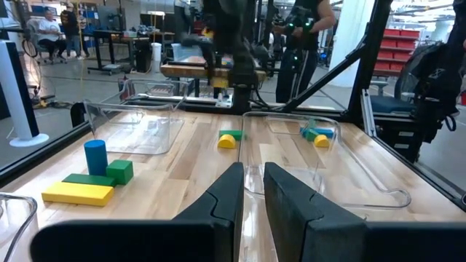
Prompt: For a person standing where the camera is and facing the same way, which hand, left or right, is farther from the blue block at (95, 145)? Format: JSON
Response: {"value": "right"}

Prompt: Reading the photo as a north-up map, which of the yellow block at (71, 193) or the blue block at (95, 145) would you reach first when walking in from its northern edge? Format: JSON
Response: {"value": "the blue block"}

